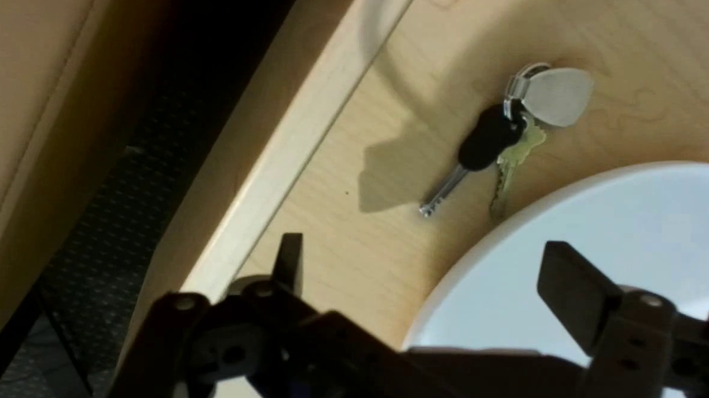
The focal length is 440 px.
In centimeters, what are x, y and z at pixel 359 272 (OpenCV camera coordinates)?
(0.2, 3.7, 22.1)

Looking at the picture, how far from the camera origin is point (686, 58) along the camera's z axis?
0.681ft

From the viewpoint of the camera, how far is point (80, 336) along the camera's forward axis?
1.017m

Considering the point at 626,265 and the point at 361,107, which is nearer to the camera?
the point at 361,107

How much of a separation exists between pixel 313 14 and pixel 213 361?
183 millimetres

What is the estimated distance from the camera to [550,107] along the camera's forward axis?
0.195 meters

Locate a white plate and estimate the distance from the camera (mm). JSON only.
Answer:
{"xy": [609, 223], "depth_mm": 227}

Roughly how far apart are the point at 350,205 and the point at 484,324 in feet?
0.336

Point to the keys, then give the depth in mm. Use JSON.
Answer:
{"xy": [489, 140], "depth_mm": 196}

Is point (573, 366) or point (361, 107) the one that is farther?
point (361, 107)

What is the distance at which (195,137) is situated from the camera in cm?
90.9

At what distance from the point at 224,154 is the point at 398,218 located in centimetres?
13.0

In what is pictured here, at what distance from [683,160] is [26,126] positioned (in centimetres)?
31.9

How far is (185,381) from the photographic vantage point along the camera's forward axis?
87mm

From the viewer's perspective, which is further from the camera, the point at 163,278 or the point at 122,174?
the point at 122,174

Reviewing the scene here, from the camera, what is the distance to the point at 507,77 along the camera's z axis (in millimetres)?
194

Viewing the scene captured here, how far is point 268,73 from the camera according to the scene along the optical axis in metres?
0.274

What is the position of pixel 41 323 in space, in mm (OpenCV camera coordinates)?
(-671, 266, 929)

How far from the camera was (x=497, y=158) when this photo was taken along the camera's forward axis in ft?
0.676
